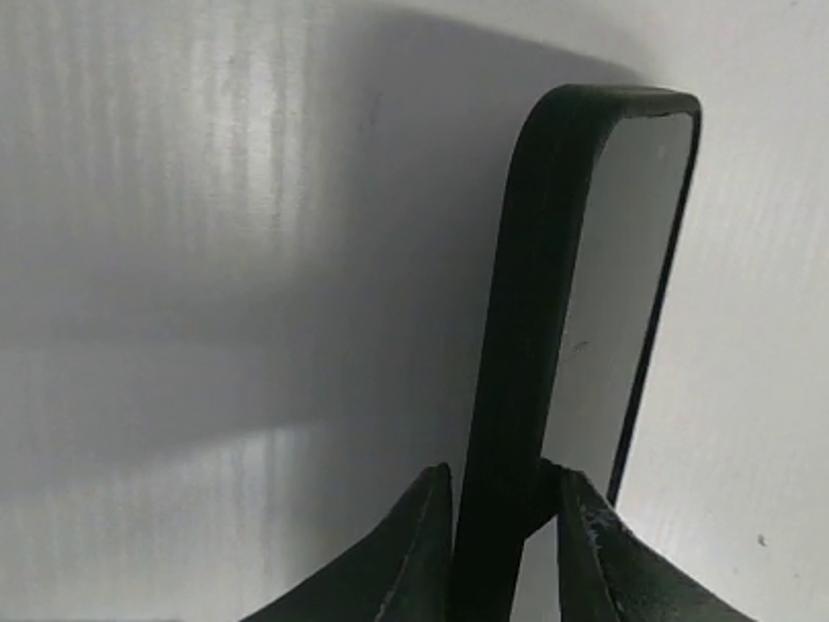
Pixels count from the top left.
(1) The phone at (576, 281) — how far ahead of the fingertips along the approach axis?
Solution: The forward offset of the phone at (576, 281) from the gripper's fingertips along the gripper's axis is 13 millimeters.
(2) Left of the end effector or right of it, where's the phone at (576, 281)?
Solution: Relative to my fingers, the phone at (576, 281) is on my right.
